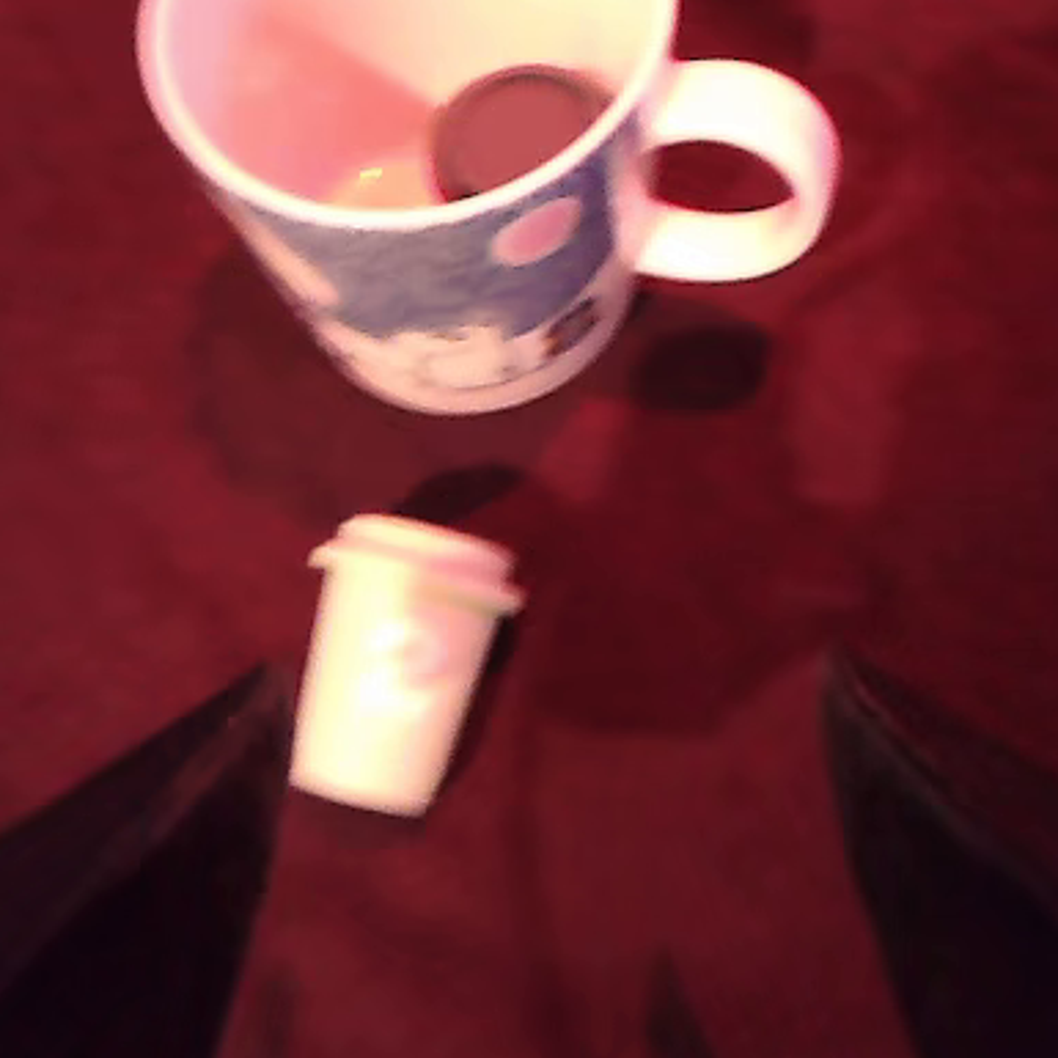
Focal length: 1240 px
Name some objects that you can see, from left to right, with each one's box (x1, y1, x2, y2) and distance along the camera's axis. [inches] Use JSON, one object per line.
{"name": "small white toy cup", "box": [291, 517, 522, 816], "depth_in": 8.0}
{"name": "dark round object", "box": [431, 66, 610, 201], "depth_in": 8.7}

